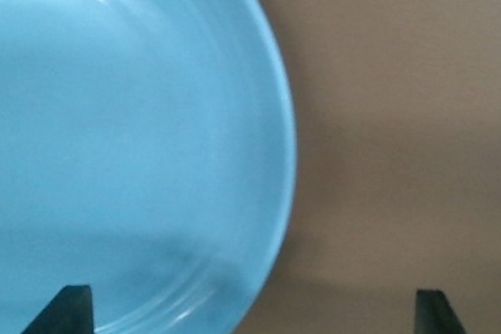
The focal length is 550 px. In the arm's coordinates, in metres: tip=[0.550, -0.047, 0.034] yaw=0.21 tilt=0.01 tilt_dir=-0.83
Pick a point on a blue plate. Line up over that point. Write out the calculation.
Blue plate: at (67, 104)
Going straight down, the gripper lands at: (262, 269)
Gap right in the image ~ -0.067 m
Gap up in the image ~ 0.056 m
Image right, in the arm's axes = (cos(yaw), sin(yaw)) = (cos(0.21), sin(0.21)) = (0.978, 0.208)
Image up, in the arm's axes = (-sin(yaw), cos(yaw)) = (-0.208, 0.978)
Move = gap right * image right + gap up * image up = -0.067 * (0.978, 0.208) + 0.056 * (-0.208, 0.978) = (-0.077, 0.041) m
New position = tip + move = (0.550, -0.047) + (-0.077, 0.041) = (0.473, -0.006) m
Distance to move = sqrt((-0.077)**2 + 0.041**2) = 0.087 m
Lined up already (within 0.02 m)? 0.087 >= 0.02, so no
